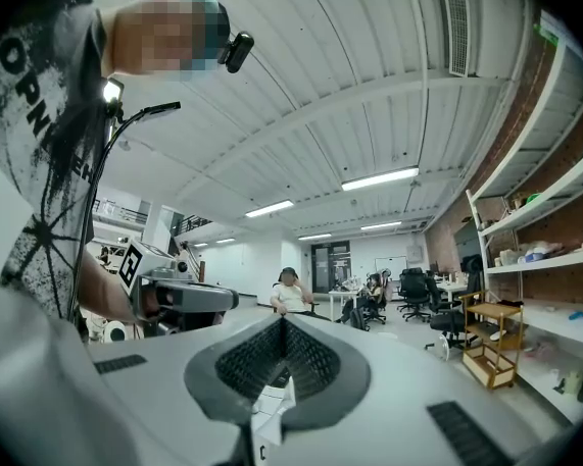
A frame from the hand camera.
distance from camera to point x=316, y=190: 330 centimetres
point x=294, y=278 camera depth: 231 centimetres
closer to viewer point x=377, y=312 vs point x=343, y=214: point x=377, y=312
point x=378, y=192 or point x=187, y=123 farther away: point x=378, y=192
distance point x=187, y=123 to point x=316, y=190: 263 centimetres
